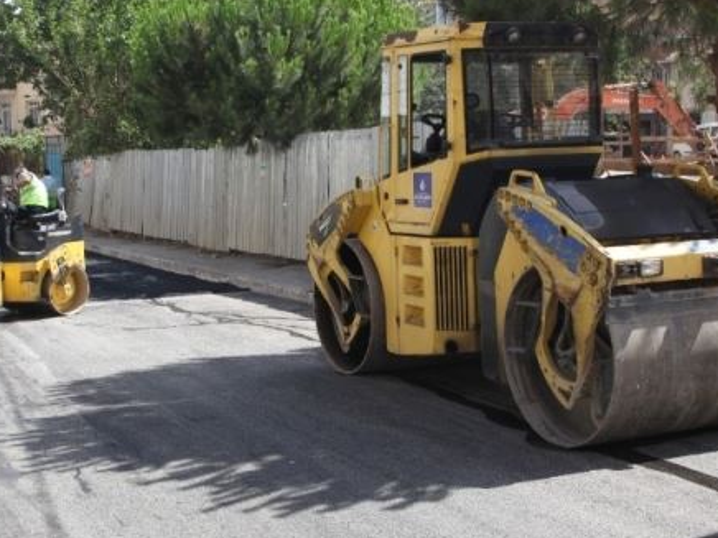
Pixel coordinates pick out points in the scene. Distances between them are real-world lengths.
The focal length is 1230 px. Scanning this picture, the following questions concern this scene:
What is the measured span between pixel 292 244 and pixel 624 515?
13793mm

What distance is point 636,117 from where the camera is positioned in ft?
38.8

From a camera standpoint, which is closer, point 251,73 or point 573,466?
point 573,466

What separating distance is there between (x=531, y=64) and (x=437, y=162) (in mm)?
993

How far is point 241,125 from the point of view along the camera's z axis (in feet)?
68.3

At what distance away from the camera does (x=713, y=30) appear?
1114cm

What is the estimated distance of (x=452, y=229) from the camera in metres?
9.08

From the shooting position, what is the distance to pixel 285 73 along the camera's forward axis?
65.2 feet

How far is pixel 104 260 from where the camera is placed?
24341 millimetres

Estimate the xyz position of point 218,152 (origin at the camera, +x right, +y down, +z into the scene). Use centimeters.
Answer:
(-265, -220, 2301)

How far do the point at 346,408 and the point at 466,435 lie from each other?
1.24 metres

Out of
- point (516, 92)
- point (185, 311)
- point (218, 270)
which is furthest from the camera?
point (218, 270)

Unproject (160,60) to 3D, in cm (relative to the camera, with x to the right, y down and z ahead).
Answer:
(-364, -384, 2227)

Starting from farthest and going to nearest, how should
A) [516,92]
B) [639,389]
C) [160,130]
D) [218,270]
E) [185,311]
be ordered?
[160,130]
[218,270]
[185,311]
[516,92]
[639,389]

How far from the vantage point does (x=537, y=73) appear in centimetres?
912

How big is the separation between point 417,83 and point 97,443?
11.7 ft

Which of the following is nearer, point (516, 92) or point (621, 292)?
point (621, 292)

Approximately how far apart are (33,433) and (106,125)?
23.8m

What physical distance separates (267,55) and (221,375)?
10713 mm

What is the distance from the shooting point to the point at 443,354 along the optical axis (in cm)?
933

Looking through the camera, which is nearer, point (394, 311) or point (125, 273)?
point (394, 311)

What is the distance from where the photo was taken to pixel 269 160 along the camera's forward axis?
2083 cm

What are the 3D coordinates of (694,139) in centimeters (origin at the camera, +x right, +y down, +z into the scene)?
(606, -236, 2252)
